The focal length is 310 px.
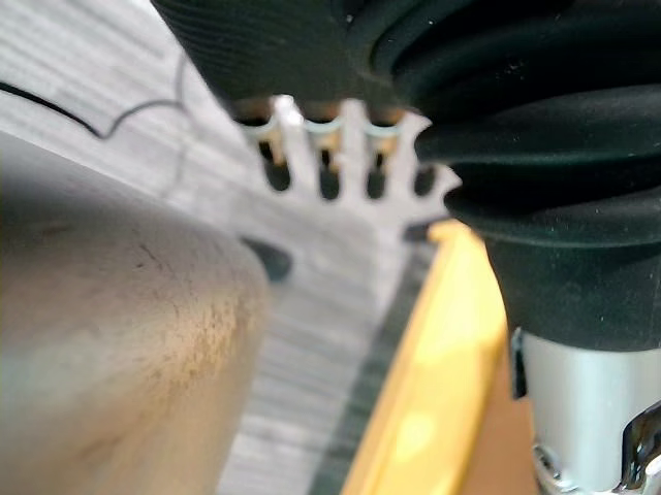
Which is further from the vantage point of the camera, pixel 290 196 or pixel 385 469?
pixel 290 196

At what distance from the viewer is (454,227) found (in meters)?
0.525

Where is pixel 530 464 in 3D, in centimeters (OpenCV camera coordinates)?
(24.4, 26.5, 39.4)

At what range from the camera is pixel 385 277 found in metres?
0.649

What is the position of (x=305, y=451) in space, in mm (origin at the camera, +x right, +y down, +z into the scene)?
(-63, 369, 589)

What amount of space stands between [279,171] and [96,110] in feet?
1.559

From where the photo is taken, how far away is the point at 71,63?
45.9 centimetres

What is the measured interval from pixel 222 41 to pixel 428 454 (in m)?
0.532

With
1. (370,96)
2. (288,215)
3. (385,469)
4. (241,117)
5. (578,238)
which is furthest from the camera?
(288,215)

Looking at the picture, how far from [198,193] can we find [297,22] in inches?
20.24

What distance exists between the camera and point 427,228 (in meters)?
0.679

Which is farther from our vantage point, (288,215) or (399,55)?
(288,215)

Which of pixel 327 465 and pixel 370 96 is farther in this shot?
pixel 327 465

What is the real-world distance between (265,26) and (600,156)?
6.6 cm

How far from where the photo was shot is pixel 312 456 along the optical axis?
1.945ft

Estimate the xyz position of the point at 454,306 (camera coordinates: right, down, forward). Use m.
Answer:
(0.181, 0.078, 0.483)

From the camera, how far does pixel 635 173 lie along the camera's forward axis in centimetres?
4.5

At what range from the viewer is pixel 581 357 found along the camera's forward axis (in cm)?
5.5

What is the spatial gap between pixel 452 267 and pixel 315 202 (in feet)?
0.902

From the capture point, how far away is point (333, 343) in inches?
24.03

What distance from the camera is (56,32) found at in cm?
45.1

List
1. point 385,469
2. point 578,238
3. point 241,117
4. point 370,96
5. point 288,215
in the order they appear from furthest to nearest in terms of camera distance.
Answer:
point 288,215 → point 385,469 → point 241,117 → point 370,96 → point 578,238

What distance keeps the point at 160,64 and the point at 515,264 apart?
625mm
